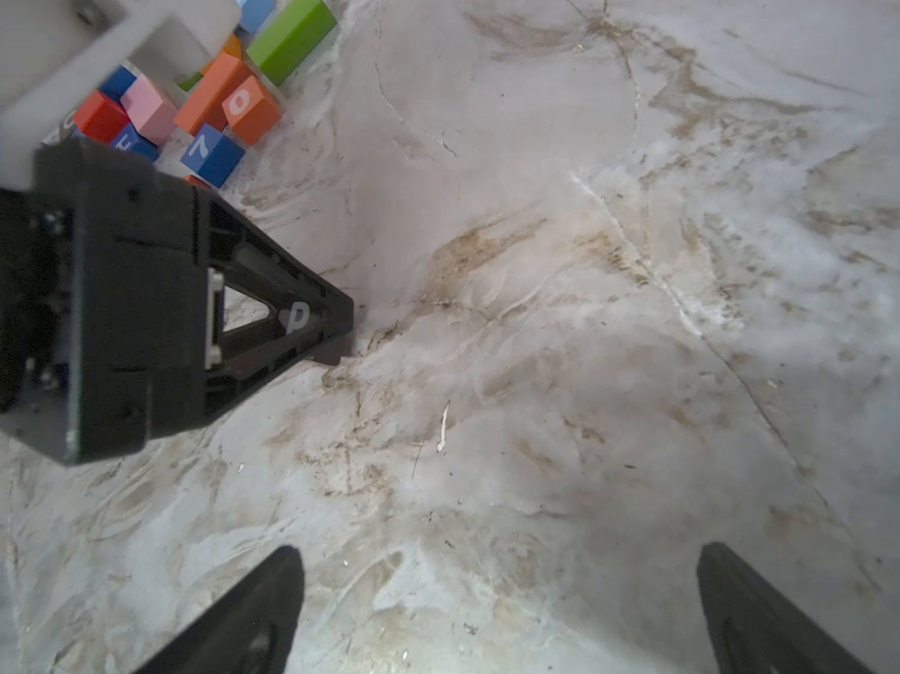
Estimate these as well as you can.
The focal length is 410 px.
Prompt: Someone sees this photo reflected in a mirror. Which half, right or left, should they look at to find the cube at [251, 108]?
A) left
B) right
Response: B

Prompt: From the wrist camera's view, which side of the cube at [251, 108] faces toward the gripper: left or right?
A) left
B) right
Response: B

